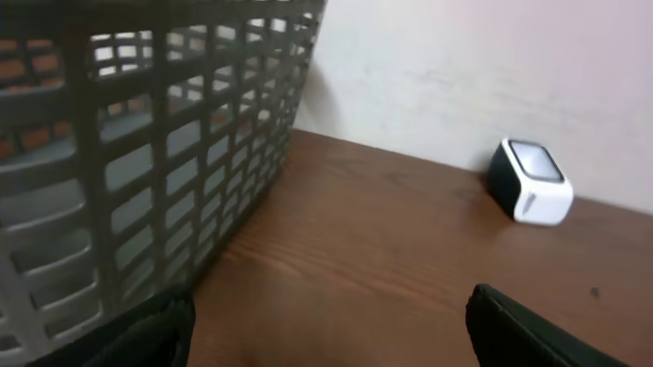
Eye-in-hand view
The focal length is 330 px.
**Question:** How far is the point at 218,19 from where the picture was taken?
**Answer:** 6.0 in

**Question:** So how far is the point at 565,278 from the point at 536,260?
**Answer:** 1.4 in

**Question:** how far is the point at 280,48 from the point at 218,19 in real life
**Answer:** 4.0 in

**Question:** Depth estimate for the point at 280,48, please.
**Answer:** 9.9 in

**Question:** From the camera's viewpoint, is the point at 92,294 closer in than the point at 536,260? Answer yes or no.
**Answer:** yes

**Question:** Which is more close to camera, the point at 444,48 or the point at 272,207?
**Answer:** the point at 272,207

